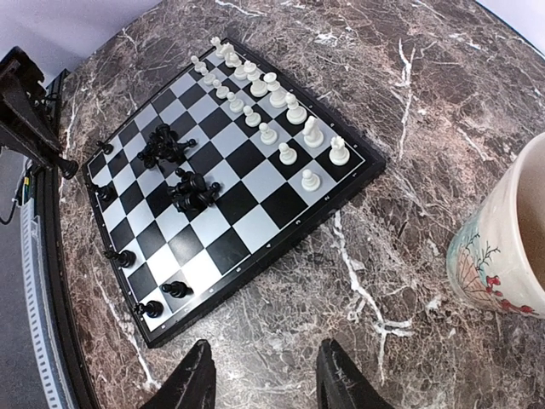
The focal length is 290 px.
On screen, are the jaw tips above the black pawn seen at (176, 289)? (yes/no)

no

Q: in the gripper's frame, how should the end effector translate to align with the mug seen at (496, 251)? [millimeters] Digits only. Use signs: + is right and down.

[108, -22]

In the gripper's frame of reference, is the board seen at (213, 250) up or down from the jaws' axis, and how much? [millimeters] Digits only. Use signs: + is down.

62

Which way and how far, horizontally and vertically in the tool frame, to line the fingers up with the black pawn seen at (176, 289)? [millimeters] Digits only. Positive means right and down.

[-80, 89]

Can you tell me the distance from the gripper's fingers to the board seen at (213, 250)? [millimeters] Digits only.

172

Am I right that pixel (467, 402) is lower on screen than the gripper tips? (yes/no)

yes

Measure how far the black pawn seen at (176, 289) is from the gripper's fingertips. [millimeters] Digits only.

177

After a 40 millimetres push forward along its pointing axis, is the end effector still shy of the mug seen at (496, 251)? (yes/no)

no

